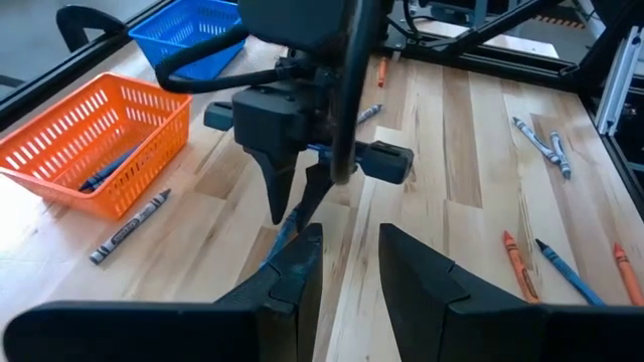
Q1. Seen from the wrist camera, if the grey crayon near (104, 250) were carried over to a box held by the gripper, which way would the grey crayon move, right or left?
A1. right

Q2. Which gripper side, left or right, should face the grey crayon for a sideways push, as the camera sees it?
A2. left

